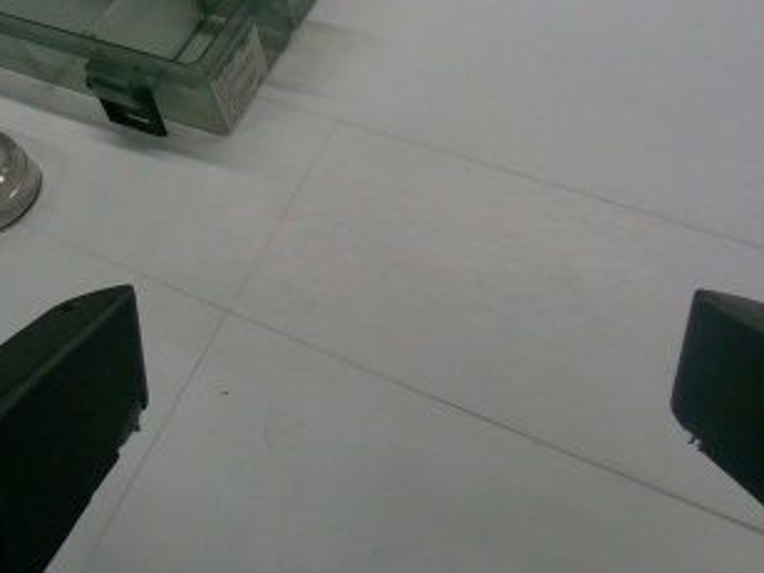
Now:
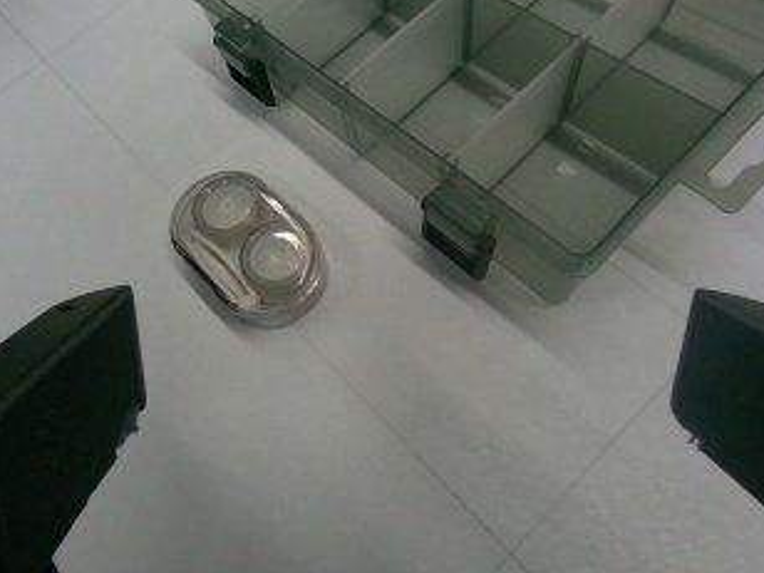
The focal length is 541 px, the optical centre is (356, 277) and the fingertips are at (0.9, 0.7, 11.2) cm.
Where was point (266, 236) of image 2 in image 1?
out of view
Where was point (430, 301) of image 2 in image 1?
[129, 167]
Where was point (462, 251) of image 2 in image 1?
[135, 113]
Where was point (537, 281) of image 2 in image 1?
[208, 123]
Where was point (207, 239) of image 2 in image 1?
out of view
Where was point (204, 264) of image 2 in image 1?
out of view
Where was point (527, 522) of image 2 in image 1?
[236, 284]
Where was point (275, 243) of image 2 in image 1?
out of view
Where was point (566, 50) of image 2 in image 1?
out of view
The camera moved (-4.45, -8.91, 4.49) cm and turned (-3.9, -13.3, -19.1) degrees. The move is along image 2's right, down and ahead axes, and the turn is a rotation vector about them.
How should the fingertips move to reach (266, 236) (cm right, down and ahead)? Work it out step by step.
Same point in image 1: out of view, so can't triangulate
Estimated depth ~ 18.9 cm
Right of the camera = (x - centre x) * depth / focal length = (266 - 356) * 18.9 / 541 = -3.1 cm
Down from the camera = (y - centre y) * depth / focal length = (236 - 277) * 18.9 / 541 = -1.4 cm
Offset = (right, down, depth) - fingertips = (-3.1, -1.4, 18.9) - (0.9, 0.7, 11.2) = (-4.0, -2.1, 7.7) cm
Would the fingertips close on that exact spot? no
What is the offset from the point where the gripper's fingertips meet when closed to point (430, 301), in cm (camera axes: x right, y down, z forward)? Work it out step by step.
Same point in image 1: (129, 167)
Lens distortion: small
With the camera's turn undone = (129, 167) rotated by (3.9, 13.3, 19.1) degrees = (312, 90)
Parallax in y = 90 - 301 = -211 px
Pixels from centre = 90 - 277 = -187 px
Depth = (focal length * move down - pixels from centre * move ahead) / parallax = (541 * (-8.91) - (-187) * 4.49) / (-211) = (-4820.31 - (-839.63)) / (-211) = -3980.68 / (-211) = 18.9 cm
Right of the camera = (x - centre x) * depth / focal length = (430 - 356) * 18.9 / 541 = 2.6 cm
Down from the camera = (y - centre y) * depth / focal length = (301 - 277) * 18.9 / 541 = 0.8 cm
Offset = (right, down, depth) - fingertips = (2.6, 0.8, 18.9) - (0.9, 0.7, 11.2) = (1.7, 0.1, 7.7) cm
Would the fingertips close on that exact spot? no
